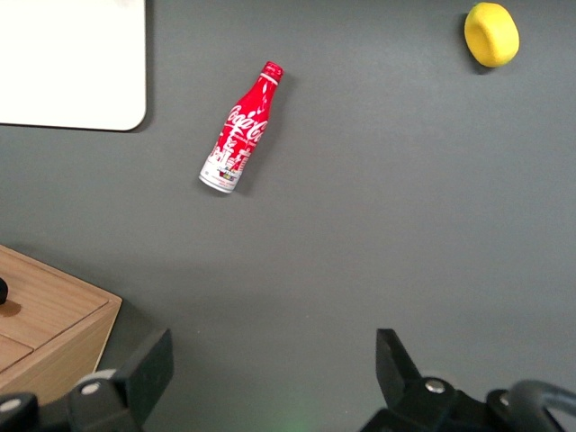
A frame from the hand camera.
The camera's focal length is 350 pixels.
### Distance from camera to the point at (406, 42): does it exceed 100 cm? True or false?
false

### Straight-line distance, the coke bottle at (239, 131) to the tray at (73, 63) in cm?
27.7

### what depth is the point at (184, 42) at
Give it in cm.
49.4

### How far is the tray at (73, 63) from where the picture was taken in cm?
50.3

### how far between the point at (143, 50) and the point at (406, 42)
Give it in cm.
37.5

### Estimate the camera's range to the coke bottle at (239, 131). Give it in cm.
46.3

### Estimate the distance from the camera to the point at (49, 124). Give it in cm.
51.7

